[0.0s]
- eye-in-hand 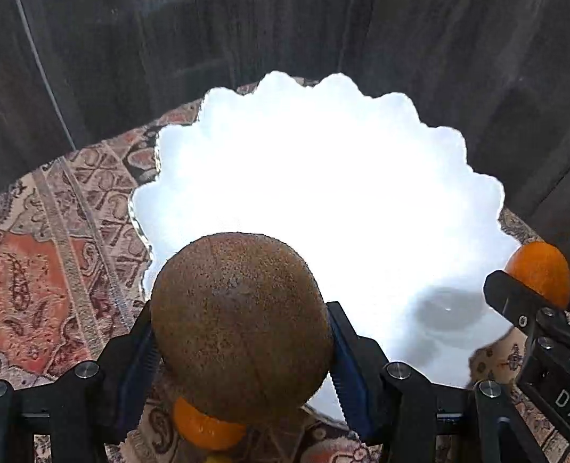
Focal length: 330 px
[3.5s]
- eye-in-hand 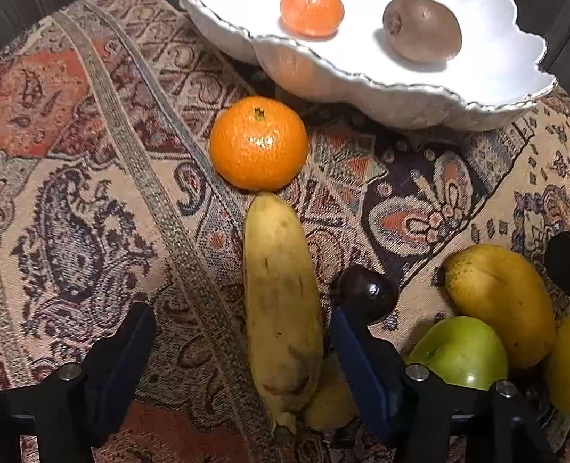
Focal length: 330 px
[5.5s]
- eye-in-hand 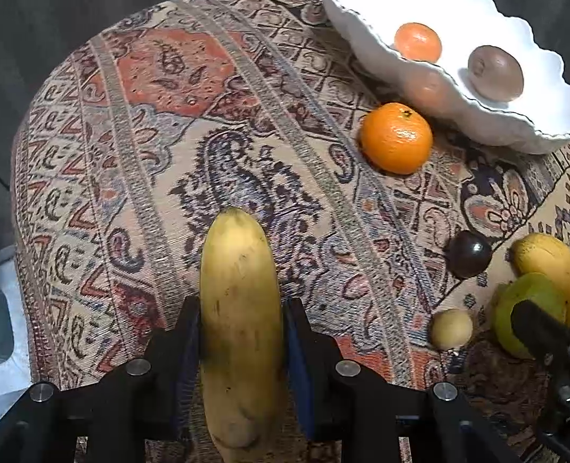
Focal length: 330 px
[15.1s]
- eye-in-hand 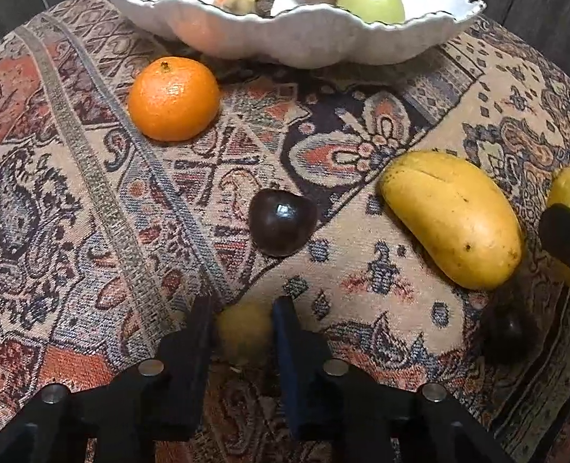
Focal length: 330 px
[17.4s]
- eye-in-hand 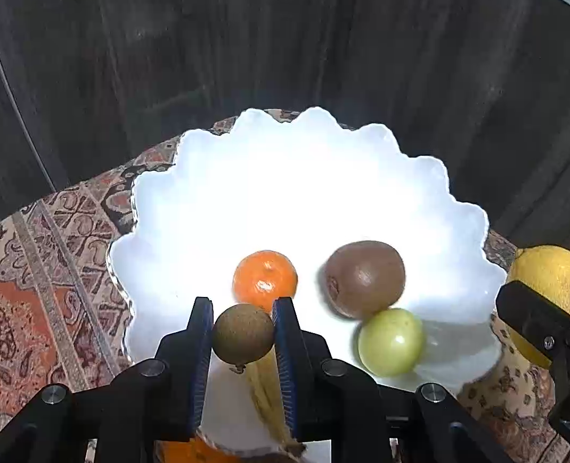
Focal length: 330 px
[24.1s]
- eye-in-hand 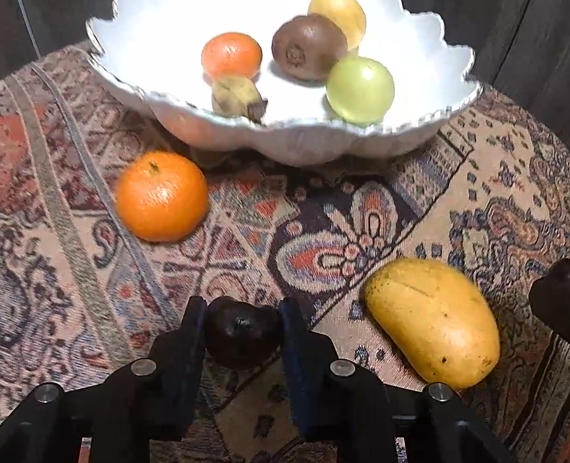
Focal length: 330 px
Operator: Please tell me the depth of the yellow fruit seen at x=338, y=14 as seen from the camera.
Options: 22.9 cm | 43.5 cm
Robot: 22.9 cm
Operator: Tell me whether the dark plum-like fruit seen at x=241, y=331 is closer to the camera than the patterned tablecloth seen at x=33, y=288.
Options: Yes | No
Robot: Yes
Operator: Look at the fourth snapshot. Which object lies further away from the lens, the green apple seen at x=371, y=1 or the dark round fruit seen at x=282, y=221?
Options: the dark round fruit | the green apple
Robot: the green apple
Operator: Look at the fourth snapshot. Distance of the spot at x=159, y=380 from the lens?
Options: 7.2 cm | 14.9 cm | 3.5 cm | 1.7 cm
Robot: 7.2 cm
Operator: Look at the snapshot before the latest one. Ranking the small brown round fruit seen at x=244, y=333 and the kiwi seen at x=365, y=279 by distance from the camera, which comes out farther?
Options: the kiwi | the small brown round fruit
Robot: the kiwi
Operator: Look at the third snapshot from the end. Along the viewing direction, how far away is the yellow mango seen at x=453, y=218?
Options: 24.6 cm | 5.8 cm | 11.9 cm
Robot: 11.9 cm
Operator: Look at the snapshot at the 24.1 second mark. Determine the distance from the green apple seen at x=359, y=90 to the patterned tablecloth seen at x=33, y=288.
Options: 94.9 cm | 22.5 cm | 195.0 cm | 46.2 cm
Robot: 22.5 cm
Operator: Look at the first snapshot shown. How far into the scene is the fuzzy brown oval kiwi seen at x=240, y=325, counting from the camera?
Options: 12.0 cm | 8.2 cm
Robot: 8.2 cm
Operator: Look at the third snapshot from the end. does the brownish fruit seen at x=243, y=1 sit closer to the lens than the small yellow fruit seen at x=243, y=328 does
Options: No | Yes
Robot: No
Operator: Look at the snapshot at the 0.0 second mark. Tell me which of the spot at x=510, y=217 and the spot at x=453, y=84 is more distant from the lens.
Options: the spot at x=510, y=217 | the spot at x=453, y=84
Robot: the spot at x=453, y=84
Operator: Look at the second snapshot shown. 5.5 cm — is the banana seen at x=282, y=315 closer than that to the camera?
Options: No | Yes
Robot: No
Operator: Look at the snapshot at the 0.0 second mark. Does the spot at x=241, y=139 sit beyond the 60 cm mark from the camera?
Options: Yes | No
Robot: No
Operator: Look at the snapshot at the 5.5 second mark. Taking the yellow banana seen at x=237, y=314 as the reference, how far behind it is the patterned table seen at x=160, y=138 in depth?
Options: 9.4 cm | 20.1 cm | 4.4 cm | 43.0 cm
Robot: 9.4 cm
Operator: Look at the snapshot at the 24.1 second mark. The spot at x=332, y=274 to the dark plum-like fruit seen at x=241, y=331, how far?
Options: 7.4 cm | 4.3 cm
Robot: 7.4 cm
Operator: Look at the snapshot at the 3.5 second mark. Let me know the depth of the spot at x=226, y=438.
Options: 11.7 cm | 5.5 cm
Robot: 11.7 cm
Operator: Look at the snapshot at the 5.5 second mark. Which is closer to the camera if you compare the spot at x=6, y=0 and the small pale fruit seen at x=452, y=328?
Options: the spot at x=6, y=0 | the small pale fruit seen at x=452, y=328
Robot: the small pale fruit seen at x=452, y=328
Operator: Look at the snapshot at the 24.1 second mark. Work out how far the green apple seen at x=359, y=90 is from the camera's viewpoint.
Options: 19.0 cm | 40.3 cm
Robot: 19.0 cm
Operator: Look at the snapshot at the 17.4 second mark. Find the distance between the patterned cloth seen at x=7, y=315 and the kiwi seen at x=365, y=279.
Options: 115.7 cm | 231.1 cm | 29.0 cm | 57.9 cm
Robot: 29.0 cm
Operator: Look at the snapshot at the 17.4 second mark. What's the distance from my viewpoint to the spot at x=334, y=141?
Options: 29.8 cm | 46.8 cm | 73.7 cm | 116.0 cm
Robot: 29.8 cm
